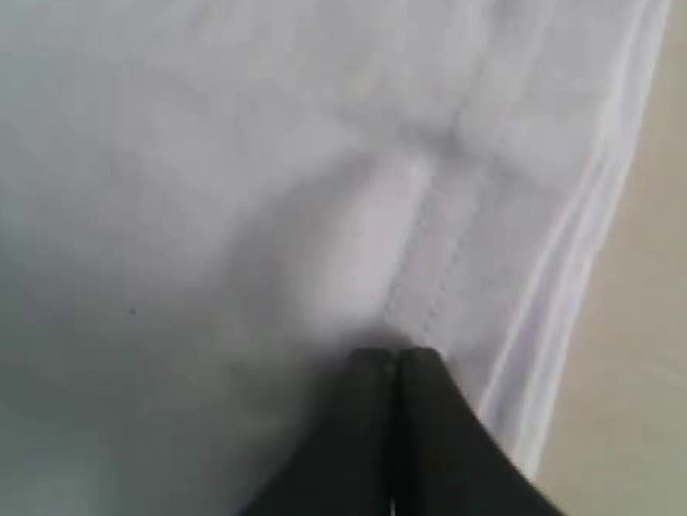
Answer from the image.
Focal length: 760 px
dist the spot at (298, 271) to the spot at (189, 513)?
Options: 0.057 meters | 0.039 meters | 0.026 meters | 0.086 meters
0.039 meters

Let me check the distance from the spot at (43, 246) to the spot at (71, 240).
0.004 meters

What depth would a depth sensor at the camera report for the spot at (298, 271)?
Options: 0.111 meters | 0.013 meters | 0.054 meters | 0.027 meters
0.111 meters

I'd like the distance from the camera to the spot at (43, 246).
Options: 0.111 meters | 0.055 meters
0.111 meters

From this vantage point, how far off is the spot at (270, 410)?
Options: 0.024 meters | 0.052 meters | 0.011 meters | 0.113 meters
0.113 meters

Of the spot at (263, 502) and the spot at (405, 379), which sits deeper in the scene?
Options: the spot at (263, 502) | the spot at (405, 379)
the spot at (405, 379)

